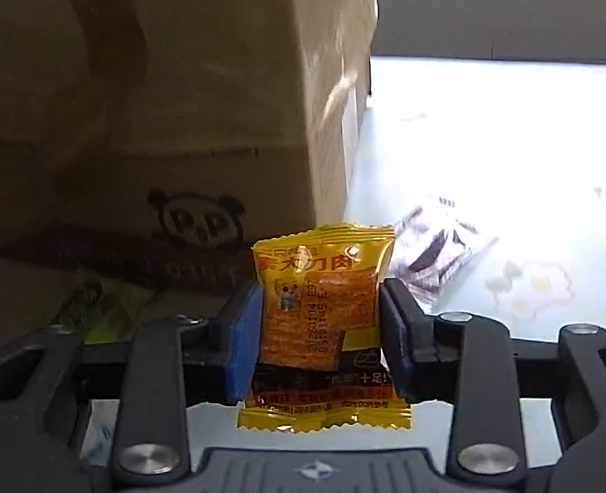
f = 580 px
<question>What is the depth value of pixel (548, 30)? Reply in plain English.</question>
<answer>Roughly 1.424 m.</answer>
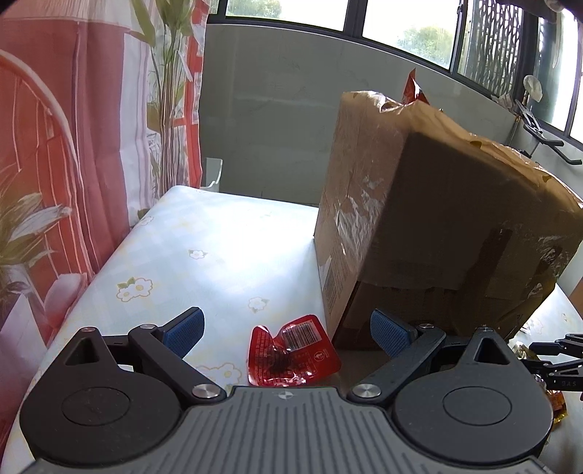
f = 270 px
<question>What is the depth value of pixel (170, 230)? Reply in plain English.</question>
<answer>Roughly 0.377 m.</answer>
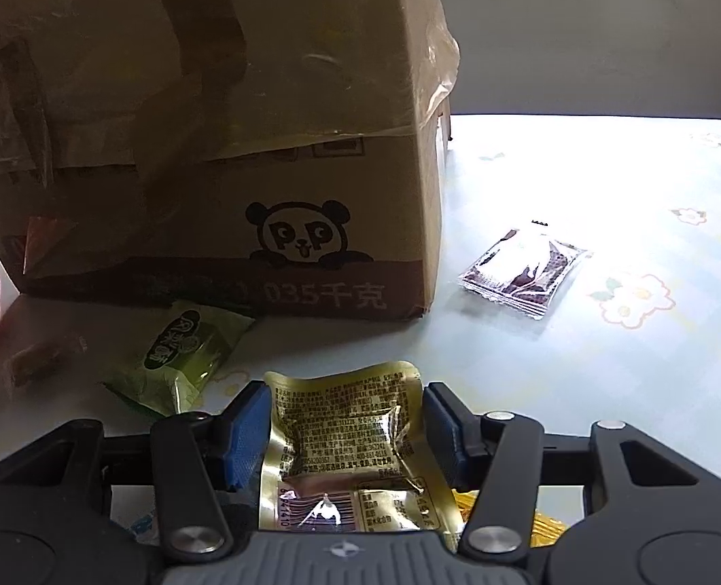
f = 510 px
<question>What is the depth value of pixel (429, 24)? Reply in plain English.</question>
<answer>Roughly 0.201 m.</answer>
